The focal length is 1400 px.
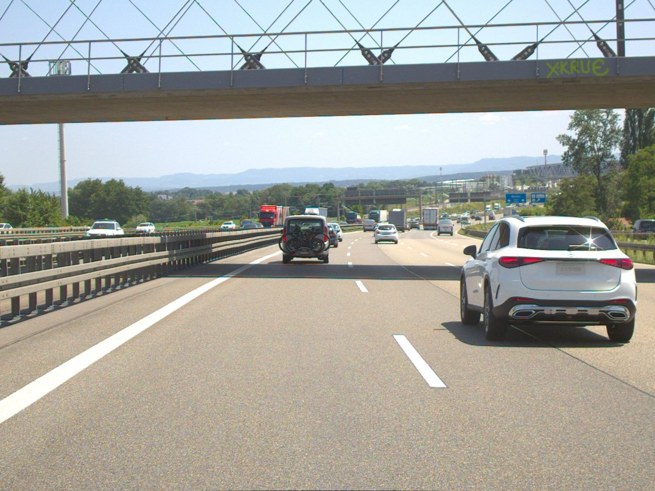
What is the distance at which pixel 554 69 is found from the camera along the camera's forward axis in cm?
4003

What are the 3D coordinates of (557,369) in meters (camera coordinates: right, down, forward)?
(2.44, 1.31, 14.89)

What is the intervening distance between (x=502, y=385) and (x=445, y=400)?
4.68ft

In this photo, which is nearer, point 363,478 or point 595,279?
point 363,478

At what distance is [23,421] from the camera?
421 inches

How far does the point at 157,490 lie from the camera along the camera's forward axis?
7.96m

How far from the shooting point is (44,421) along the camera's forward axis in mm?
10703

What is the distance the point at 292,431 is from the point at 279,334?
8.44 meters

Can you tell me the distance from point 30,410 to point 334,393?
2.78m

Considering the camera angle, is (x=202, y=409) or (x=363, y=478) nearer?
(x=363, y=478)

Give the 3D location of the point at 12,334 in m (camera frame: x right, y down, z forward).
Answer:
(-4.17, 1.17, 18.54)

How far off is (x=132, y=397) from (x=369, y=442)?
3.12m

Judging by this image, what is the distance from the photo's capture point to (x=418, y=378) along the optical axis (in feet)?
45.4

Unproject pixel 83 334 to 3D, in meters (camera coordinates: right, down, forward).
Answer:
(-3.19, 1.15, 18.33)

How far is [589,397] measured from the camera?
40.8 ft

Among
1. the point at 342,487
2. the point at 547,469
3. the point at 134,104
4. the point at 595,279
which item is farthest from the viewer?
the point at 134,104

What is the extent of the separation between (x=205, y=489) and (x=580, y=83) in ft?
111

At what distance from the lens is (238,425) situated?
10442 mm

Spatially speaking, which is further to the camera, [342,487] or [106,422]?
[106,422]

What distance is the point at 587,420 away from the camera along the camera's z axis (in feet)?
36.1

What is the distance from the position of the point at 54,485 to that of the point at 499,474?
2697mm

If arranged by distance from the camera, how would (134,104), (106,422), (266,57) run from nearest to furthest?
(106,422) < (266,57) < (134,104)

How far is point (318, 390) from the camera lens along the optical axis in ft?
41.6
